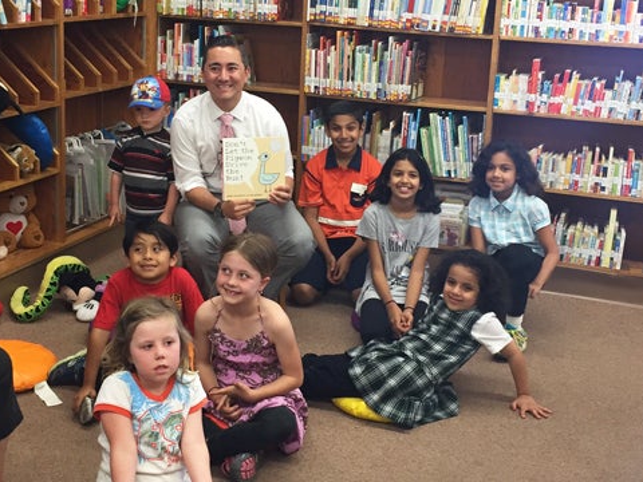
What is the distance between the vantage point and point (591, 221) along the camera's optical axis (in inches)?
195

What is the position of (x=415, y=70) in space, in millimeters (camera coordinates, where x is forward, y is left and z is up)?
(4953, -468, 848)

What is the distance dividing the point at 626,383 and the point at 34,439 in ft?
7.11

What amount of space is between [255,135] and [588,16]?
1684mm

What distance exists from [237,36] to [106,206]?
114cm

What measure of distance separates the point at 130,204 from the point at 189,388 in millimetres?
1862

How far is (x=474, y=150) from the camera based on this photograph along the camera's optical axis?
192 inches

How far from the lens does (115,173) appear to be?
420 cm

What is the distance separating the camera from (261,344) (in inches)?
120

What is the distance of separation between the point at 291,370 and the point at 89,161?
2.31 m

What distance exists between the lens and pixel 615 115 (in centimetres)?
465

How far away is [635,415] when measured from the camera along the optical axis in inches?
138

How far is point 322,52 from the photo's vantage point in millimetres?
4962

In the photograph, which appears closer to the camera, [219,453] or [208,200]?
[219,453]

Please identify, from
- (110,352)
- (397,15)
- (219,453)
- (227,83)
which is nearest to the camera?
(110,352)

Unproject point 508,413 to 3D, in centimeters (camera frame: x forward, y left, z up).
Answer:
(349, -65, -60)

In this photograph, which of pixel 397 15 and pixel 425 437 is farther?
pixel 397 15

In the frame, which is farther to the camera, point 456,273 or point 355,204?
point 355,204

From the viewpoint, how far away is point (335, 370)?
3.46 m

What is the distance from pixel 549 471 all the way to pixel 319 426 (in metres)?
0.75

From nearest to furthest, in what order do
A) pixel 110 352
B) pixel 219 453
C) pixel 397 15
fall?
1. pixel 110 352
2. pixel 219 453
3. pixel 397 15

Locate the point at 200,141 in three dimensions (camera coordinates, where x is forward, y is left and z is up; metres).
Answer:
(4.03, 0.49, 0.40)

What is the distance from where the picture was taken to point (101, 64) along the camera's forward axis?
5085mm
